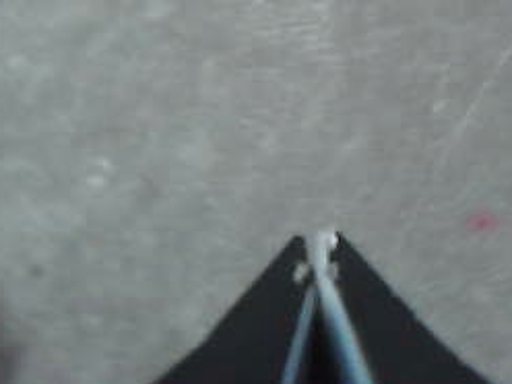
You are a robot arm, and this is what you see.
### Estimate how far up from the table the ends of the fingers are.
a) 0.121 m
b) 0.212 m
a

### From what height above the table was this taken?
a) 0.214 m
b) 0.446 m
a

